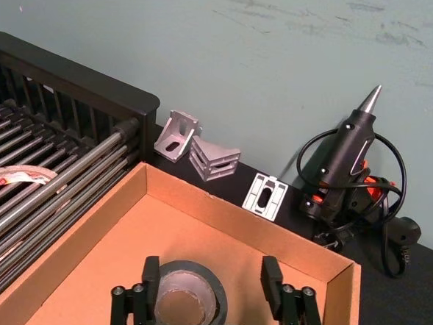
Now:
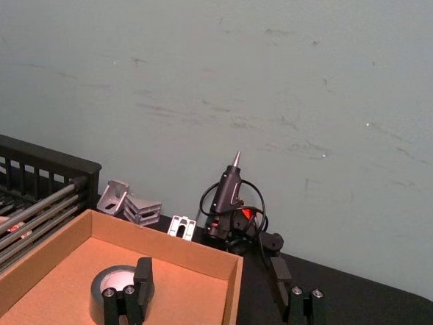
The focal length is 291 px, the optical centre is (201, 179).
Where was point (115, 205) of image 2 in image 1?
[178, 145]
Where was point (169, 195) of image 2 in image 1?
[251, 137]
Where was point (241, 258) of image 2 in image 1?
[358, 266]
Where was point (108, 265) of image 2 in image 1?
[166, 240]
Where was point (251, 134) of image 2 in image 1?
[414, 56]
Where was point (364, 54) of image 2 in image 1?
out of view
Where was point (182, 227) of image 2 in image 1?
[267, 191]
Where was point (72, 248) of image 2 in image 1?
[122, 214]
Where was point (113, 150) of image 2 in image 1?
[178, 68]
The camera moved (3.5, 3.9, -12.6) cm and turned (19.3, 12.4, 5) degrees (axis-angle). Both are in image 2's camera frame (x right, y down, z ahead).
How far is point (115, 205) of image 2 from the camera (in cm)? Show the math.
Same point in image 1: (178, 145)
Lens distortion: small
Without the rotation = (178, 145) rotated by (-19.3, -12.4, -5) degrees = (112, 250)
Shift in y = 250 - 205 = 45 px
Pixels from centre = 250 - 179 = 71 px
Depth = (focal length * move down - pixels from centre * move ahead) / shift = (291 * 3.9 - 71 * (-12.6)) / 45 = (1134.9 - (-894.6)) / 45 = 2029.5 / 45 = 45.1 cm
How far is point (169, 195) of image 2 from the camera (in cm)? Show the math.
Same point in image 1: (251, 137)
Lens distortion: small
Without the rotation = (251, 137) rotated by (-19.3, -12.4, -5) degrees = (188, 235)
Shift in y = 235 - 195 = 40 px
Pixels from centre = 235 - 179 = 56 px
Depth = (focal length * move down - pixels from centre * move ahead) / shift = (291 * 3.9 - 56 * (-12.6)) / 40 = (1134.9 - (-705.6)) / 40 = 1840.5 / 40 = 46.0 cm
